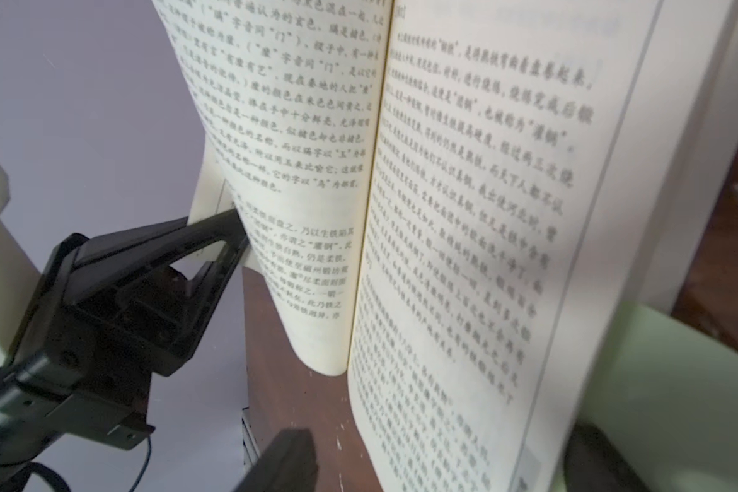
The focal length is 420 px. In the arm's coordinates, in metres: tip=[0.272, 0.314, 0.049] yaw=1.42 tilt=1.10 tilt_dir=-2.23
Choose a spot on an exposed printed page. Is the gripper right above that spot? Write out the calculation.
Exposed printed page: pixel (555, 41)
Going straight down, the gripper lands at: (530, 410)
Gap right in the image ≈ 0.010 m
Gap up in the image ≈ 0.085 m
Image right, in the arm's axes = (cos(yaw), sin(yaw)) = (cos(1.42), sin(1.42)) = (0.150, 0.989)
Image up, in the arm's axes = (-sin(yaw), cos(yaw)) = (-0.989, 0.150)
Move = gap right · image right + gap up · image up = 0.010 · (0.150, 0.989) + 0.085 · (-0.989, 0.150) = (-0.083, 0.023) m
Goal = tip + move = (0.272, 0.314) + (-0.083, 0.023) = (0.189, 0.337) m
Length of the move = √((-0.083)² + 0.023²) = 0.086 m
Lined up (within 0.02 m)? 0.086 ≥ 0.02, so no
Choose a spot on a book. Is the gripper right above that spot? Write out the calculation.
Book: pixel (476, 88)
Going straight down, the gripper lands at: (530, 410)
Gap right in the image ≈ -0.018 m
Gap up in the image ≈ 0.080 m
Image right, in the arm's axes = (cos(yaw), sin(yaw)) = (cos(1.42), sin(1.42)) = (0.150, 0.989)
Image up, in the arm's axes = (-sin(yaw), cos(yaw)) = (-0.989, 0.150)
Move = gap right · image right + gap up · image up = -0.018 · (0.150, 0.989) + 0.080 · (-0.989, 0.150) = (-0.082, -0.006) m
Goal = tip + move = (0.272, 0.314) + (-0.082, -0.006) = (0.190, 0.308) m
Length of the move = √((-0.082)² + (-0.006)²) = 0.082 m
Lined up (within 0.02 m)? 0.082 ≥ 0.02, so no
